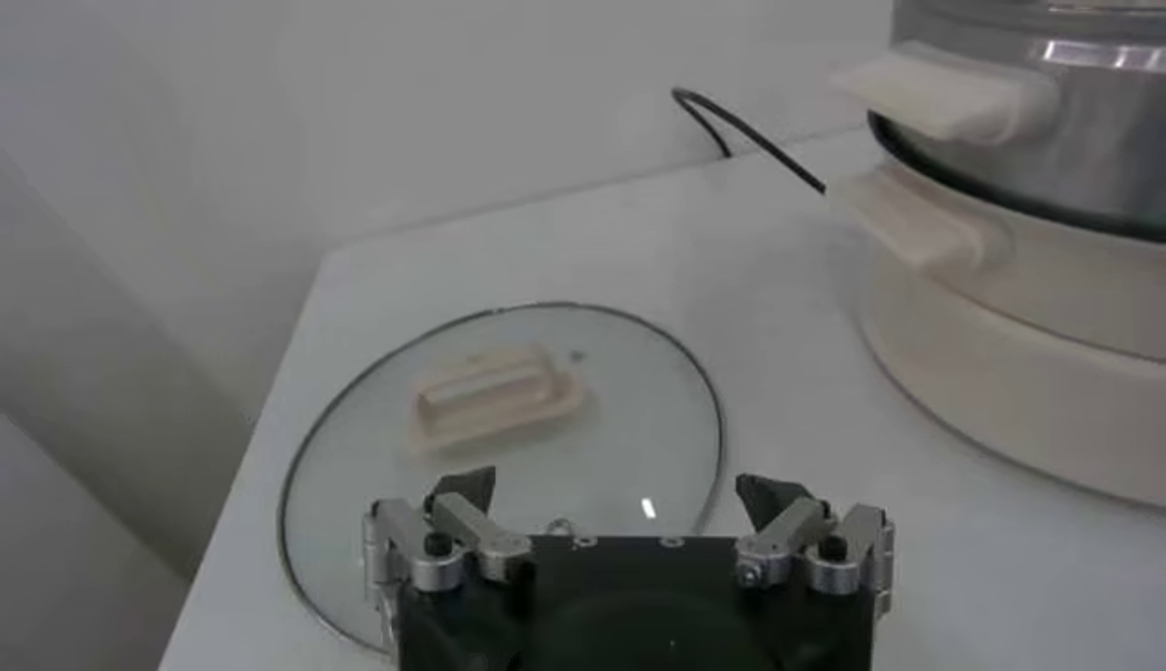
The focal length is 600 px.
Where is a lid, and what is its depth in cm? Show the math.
Position in the image: (556, 392)
Opposite edges: (280, 534), (706, 378)
Size in pixels = √((706 - 280)² + (534 - 378)²) = 454 px
Physical size ≈ 28.2 cm
Depth = focal length × physical size / size in pixels = 600 × 28.2 / 454 = 37.3 cm
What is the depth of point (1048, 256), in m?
0.248
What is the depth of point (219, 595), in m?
0.338
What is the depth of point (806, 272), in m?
0.483
